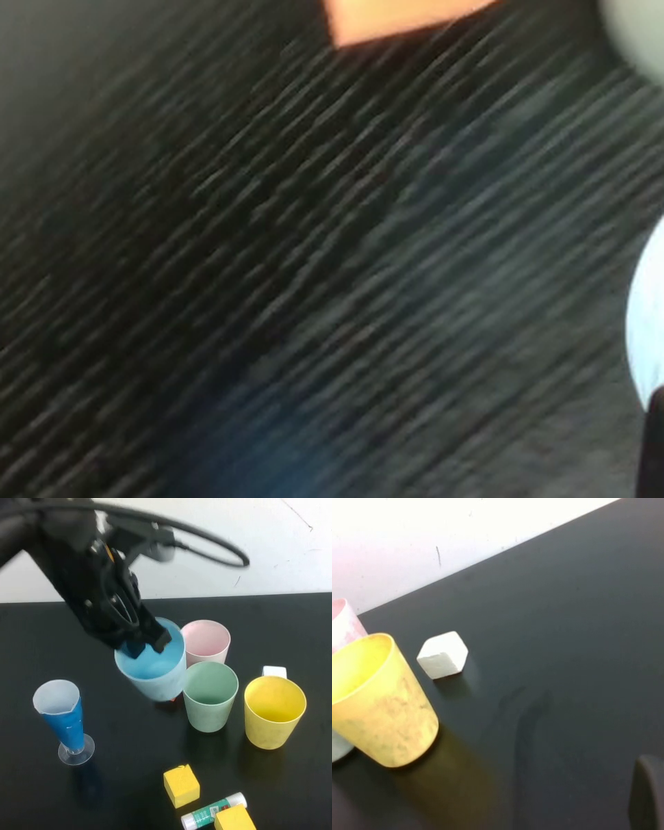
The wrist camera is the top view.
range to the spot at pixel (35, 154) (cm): 29.7
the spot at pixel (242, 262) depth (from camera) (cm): 30.1
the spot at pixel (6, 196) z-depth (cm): 29.7
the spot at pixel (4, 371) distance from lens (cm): 30.0
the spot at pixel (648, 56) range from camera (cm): 27.4
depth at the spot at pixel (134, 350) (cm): 30.1
